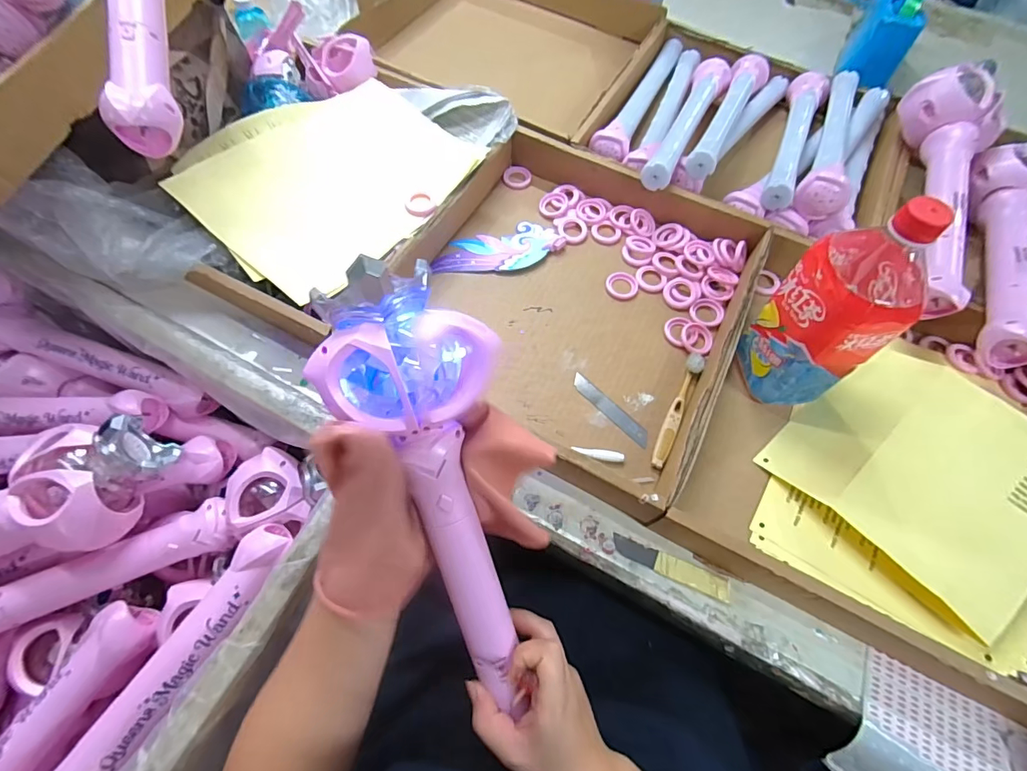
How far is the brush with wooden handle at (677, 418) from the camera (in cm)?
47.9
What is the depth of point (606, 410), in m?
0.479
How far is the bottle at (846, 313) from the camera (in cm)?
40.8
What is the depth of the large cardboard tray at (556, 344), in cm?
52.0
